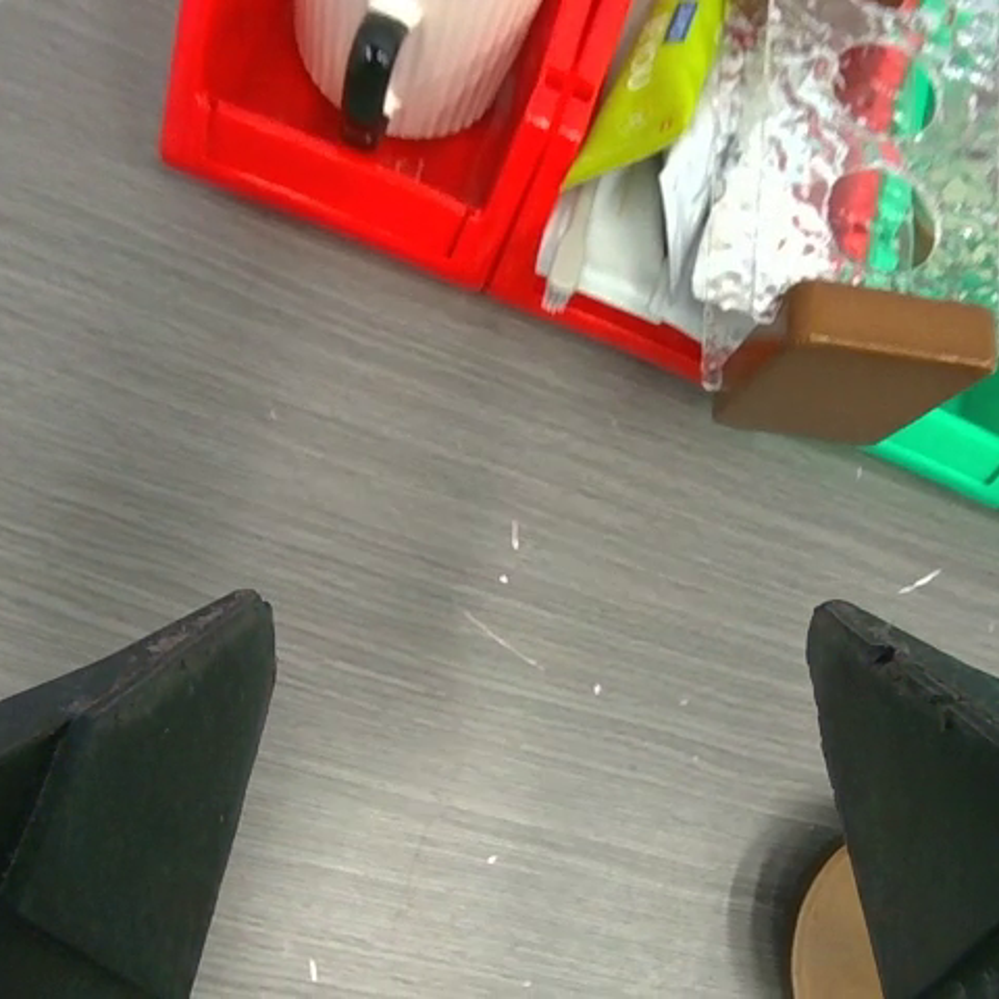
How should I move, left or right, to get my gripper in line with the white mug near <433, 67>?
left
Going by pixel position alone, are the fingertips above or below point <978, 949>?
above
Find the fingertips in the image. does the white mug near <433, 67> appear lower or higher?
higher
